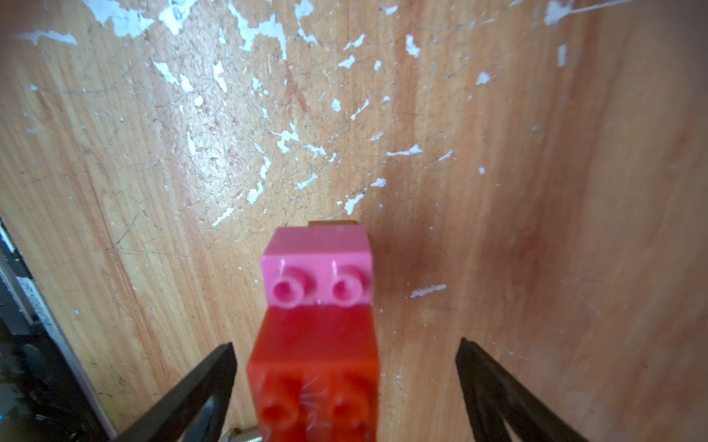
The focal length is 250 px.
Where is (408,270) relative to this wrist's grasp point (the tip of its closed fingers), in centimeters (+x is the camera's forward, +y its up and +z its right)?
(9.1, 1.2, 4.6)

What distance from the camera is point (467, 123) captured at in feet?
0.493

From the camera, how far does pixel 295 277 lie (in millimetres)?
69

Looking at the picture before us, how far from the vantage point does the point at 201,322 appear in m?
0.201

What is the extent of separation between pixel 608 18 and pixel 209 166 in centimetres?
23.8

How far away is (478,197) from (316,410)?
0.153 metres

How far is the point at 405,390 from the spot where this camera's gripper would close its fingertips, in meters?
0.182

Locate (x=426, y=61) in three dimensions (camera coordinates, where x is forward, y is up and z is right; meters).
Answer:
(0.138, 0.080, 0.044)

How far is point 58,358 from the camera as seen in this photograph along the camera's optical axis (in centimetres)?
21.4

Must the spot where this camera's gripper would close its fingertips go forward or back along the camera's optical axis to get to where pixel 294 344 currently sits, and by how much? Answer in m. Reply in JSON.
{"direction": "back", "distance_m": 0.032}

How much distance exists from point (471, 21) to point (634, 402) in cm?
36.4

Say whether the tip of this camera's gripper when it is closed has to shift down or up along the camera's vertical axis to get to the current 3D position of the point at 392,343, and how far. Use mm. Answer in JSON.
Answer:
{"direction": "down", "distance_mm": 52}

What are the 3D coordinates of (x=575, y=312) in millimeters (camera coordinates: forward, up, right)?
(204, -75, 188)

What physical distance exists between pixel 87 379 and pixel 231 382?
0.243 metres

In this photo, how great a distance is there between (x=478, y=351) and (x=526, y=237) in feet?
0.421

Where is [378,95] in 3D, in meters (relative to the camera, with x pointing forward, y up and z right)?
(0.144, 0.065, 0.019)

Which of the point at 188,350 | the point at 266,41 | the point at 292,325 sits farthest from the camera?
the point at 188,350

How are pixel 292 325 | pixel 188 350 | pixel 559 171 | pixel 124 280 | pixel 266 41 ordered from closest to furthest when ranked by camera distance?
pixel 292 325
pixel 266 41
pixel 559 171
pixel 124 280
pixel 188 350

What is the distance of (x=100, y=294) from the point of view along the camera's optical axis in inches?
7.45

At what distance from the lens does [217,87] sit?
141 mm

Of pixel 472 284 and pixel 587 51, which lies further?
pixel 472 284

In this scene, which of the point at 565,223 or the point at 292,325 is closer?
the point at 292,325

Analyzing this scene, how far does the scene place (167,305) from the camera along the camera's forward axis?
0.636 feet

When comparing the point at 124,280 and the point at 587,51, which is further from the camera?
the point at 124,280

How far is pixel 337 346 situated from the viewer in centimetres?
6.2

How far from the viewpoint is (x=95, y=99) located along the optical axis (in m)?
0.142

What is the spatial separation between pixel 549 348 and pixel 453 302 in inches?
4.11
